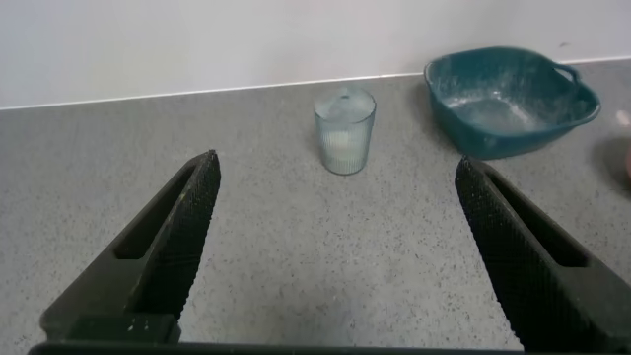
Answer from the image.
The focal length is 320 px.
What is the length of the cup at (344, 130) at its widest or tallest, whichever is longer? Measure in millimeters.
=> 128 mm
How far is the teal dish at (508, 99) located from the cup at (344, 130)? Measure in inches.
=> 13.6 in
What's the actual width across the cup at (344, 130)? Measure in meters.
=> 0.073 m
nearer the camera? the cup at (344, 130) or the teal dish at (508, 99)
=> the cup
